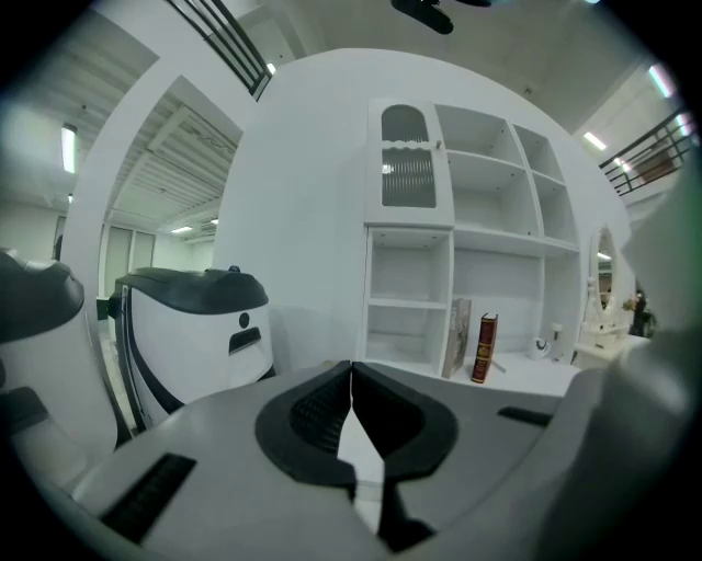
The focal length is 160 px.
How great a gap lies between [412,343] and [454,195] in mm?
774

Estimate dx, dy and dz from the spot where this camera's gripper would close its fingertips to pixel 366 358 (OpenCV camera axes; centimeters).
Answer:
(5.8, 27.5, 54.1)

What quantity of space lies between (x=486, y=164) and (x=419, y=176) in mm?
349

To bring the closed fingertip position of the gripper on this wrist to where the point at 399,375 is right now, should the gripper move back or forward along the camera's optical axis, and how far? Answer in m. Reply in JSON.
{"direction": "back", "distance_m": 0.027}

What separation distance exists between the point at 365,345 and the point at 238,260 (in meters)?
1.002

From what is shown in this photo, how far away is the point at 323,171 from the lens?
0.878 meters

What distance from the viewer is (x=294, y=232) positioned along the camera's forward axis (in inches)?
35.84

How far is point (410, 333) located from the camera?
2.436 feet

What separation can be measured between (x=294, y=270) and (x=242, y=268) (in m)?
0.414

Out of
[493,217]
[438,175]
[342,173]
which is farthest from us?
[342,173]

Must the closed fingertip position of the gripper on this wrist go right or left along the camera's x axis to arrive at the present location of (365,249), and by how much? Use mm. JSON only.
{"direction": "right", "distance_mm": 42}

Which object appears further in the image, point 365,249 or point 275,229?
point 275,229

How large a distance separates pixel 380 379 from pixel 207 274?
0.599 m

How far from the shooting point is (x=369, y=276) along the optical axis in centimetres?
55.2

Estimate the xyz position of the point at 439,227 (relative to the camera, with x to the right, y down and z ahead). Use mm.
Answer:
(291, -175, 495)

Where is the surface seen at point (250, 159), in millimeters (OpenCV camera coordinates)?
(-801, -969, 1029)

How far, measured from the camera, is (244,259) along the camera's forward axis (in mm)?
994

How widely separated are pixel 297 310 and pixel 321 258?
12.70 inches

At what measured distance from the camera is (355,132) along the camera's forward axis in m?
0.836

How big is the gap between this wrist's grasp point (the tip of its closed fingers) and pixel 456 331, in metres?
0.525

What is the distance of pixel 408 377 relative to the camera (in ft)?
0.263

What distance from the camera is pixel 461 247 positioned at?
677 millimetres

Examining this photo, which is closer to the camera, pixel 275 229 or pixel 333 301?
pixel 333 301

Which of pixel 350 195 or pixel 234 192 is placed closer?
pixel 350 195

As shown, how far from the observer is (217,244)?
1062mm

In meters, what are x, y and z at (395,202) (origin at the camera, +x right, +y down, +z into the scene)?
(0.149, -0.264, 0.518)

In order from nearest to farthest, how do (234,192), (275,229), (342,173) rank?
(342,173) < (275,229) < (234,192)
